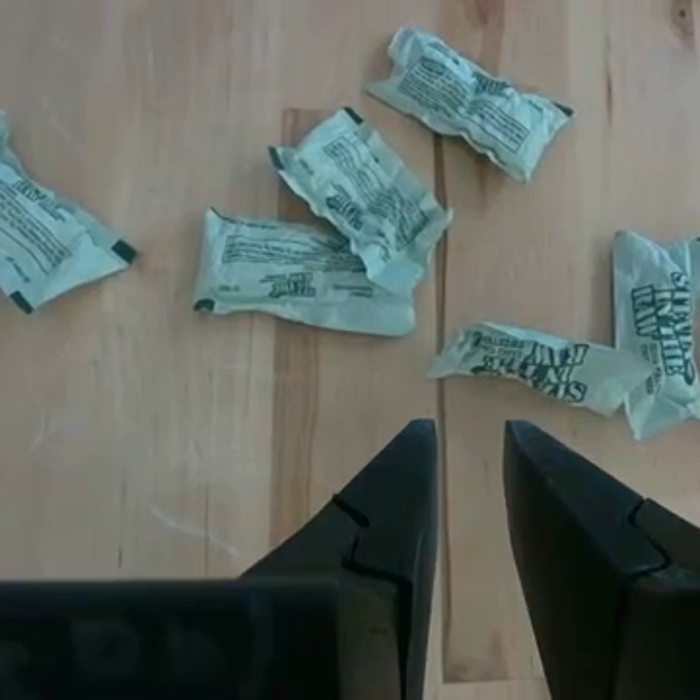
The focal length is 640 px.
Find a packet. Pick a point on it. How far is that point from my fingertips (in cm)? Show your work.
Where the fingertips would meet: pixel (483, 455), depth ≈ 10.9 cm
Packet: pixel (469, 105), depth ≈ 17.8 cm
Forward = object depth − fingertip depth = 17.8 − 10.9 = 6.9 cm
Right of the fingertips ≈ 0.3 cm
Down from the fingertips ≈ -8.6 cm
Total distance = √(forward² + right² + down²) = √(6.9² + 0.3² + (-8.6)²) = 11.0 cm
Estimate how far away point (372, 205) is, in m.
0.173
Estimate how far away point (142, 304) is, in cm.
16.3
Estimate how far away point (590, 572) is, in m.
0.068
